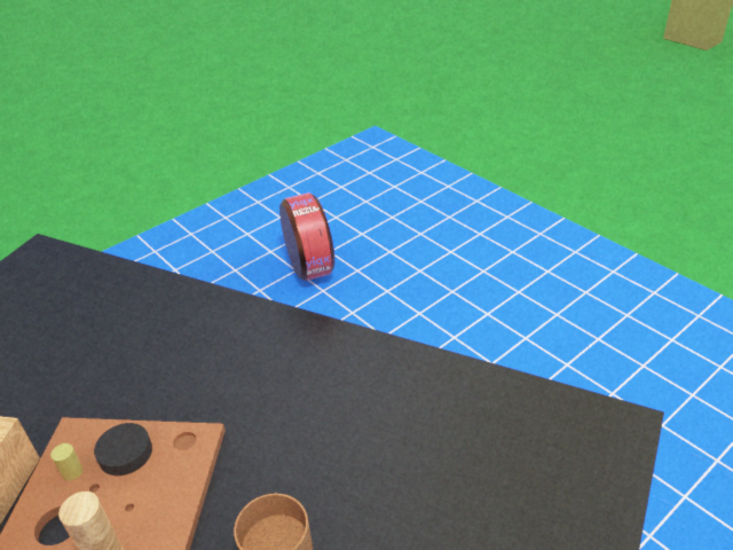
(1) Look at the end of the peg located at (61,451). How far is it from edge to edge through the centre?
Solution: approximately 1.6 centimeters
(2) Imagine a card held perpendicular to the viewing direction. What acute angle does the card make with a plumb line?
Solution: approximately 39°
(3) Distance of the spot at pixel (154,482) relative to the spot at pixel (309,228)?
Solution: approximately 26.8 centimeters
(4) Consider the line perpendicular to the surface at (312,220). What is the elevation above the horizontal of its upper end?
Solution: approximately 56°
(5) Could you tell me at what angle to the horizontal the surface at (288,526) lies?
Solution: approximately 0°
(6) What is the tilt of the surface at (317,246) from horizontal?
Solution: approximately 70°
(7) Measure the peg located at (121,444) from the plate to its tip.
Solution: approximately 1.2 centimeters
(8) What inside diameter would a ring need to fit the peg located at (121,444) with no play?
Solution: approximately 4.2 centimeters
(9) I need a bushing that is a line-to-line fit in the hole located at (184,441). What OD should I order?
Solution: approximately 1.8 centimeters
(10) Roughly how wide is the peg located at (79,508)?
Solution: approximately 2.4 centimeters
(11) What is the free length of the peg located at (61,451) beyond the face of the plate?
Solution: approximately 2.5 centimeters
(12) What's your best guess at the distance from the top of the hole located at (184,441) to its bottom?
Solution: approximately 0.4 centimeters
